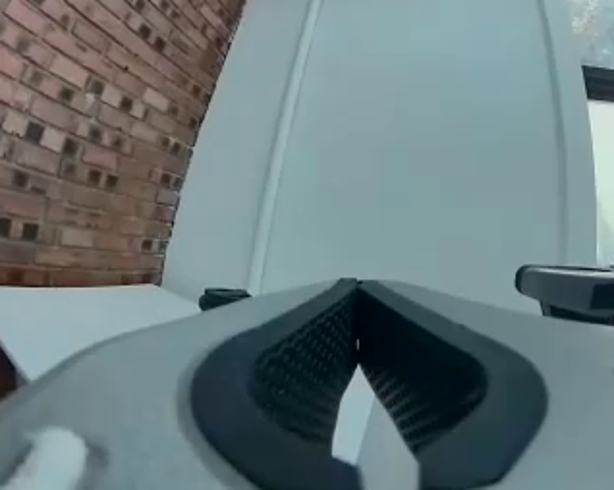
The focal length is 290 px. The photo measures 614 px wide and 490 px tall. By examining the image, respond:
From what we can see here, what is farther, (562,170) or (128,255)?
(128,255)

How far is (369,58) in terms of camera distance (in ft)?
2.697

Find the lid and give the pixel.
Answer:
[223, 299]

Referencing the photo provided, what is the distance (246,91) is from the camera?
998mm

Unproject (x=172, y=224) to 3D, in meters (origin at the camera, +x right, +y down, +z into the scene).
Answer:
(-0.511, -0.056, 1.103)

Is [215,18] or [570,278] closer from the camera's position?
[570,278]

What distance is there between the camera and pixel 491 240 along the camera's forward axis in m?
0.712

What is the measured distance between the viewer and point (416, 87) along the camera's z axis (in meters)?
0.770

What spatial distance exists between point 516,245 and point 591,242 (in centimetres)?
21.4

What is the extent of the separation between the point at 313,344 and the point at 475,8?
116.2 centimetres

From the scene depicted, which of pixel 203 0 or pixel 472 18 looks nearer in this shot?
pixel 472 18

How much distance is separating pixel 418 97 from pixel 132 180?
3.142 ft

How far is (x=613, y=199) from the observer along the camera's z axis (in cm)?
79.2

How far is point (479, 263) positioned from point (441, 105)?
0.482 meters

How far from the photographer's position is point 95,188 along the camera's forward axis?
0.773 m

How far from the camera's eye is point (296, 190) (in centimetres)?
92.0

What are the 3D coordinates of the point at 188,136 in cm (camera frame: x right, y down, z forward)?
(-46.5, -38.8, 103.2)

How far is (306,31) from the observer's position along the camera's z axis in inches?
35.03
